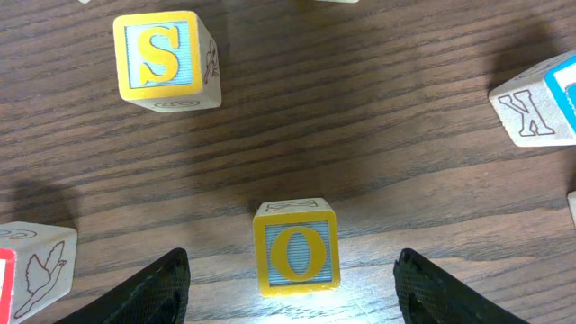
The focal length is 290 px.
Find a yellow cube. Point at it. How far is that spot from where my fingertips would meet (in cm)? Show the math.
Where the fingertips would meet: pixel (287, 266), depth: about 9.5 cm
Yellow cube: pixel (294, 223), depth: about 10.3 cm
Ahead = object depth - fingertip depth = 10.3 - 9.5 = 0.8 cm
Right of the fingertips: about 0.3 cm
Down from the fingertips: about -1.2 cm
Total distance = sqrt(ahead^2 + right^2 + down^2) = sqrt(0.8^2 + 0.3^2 + (-1.2)^2) = 1.5 cm
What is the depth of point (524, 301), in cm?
13.6
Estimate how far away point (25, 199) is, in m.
0.13
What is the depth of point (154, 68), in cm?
10.3
